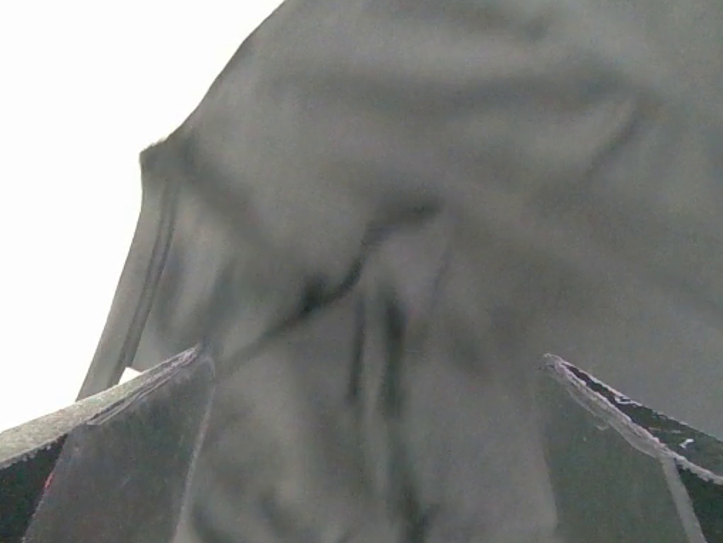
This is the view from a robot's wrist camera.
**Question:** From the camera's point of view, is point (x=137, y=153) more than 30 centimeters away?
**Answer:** no

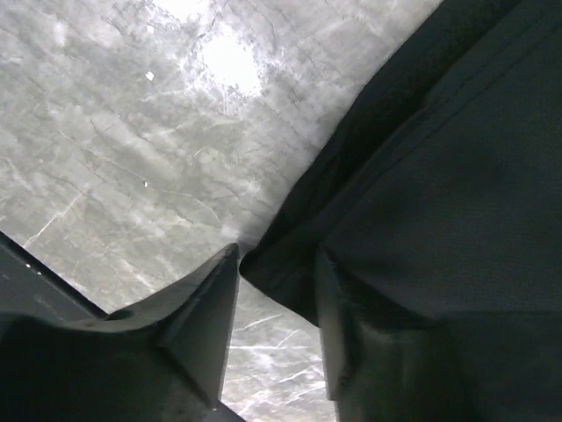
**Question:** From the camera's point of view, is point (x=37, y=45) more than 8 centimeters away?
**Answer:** yes

